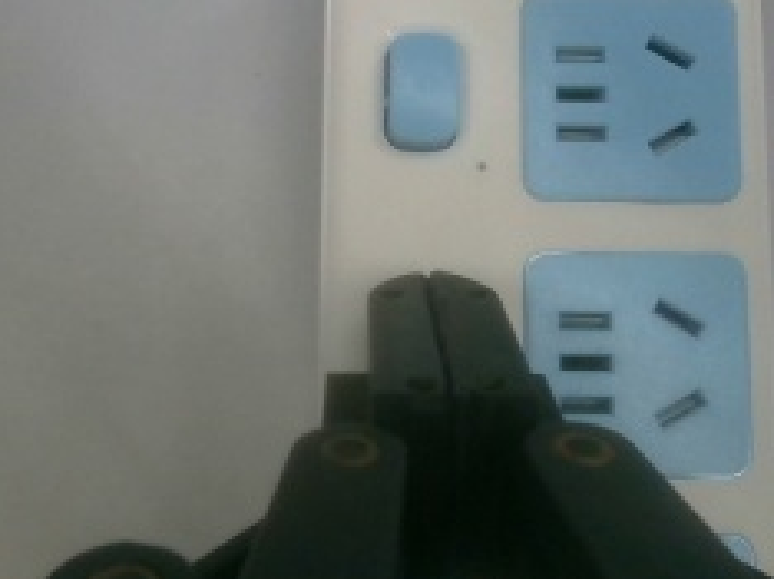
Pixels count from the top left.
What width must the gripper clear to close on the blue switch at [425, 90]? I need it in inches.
0.5 inches
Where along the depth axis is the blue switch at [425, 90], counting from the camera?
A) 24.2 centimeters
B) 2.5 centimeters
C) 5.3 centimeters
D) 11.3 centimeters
D)
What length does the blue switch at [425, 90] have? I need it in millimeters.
19 millimeters
